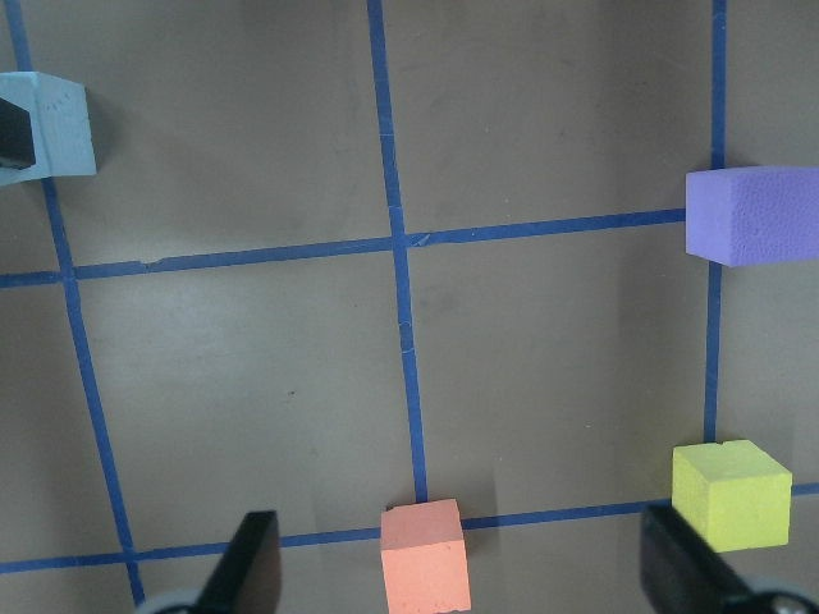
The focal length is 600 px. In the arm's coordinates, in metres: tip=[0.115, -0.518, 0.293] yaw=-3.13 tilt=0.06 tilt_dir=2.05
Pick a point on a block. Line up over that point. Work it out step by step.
Block: at (732, 489)
Where the gripper would land: (418, 321)
Gap right in the image ≈ 0.220 m
Gap up in the image ≈ -0.119 m
Image right, in the arm's axes = (cos(yaw), sin(yaw)) = (cos(-3.13), sin(-3.13)) = (-1.000, -0.012)
Image up, in the arm's axes = (-sin(yaw), cos(yaw)) = (0.012, -1.000)
Move = gap right × image right + gap up × image up = 0.220 × (-1.000, -0.012) + (-0.119) × (0.012, -1.000) = (-0.221, 0.116) m
New position = tip + move = (0.115, -0.518) + (-0.221, 0.116) = (-0.106, -0.402) m
Length of the move = √((-0.221)² + 0.116²) = 0.250 m
Lined up before the move (within 0.02 m)? 0.250 ≥ 0.02, so no
